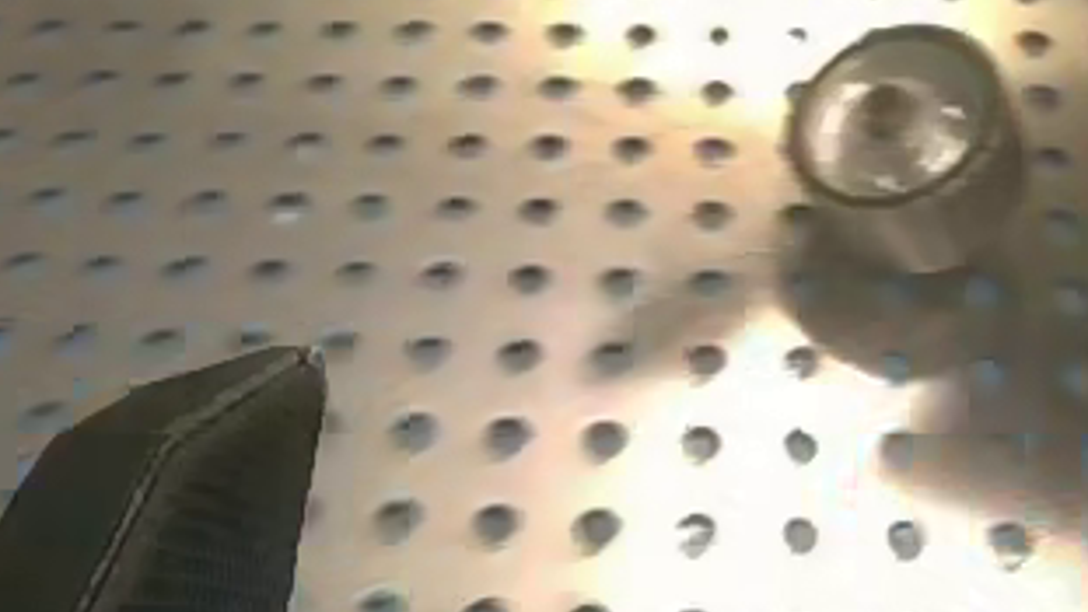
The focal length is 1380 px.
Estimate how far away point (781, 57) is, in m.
0.26
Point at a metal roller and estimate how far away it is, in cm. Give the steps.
Location: (900, 127)
Opposite edges: (848, 51), (978, 246)
Size in the image = √((978 − 848)² + (246 − 51)²) = 234 px
Physical size ≈ 3.8 cm
Distance from the camera = focal length × physical size ÷ size in the image = 1380 × 3.8 ÷ 234 = 22.4 cm
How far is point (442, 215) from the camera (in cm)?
24.1
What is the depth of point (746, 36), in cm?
26.2
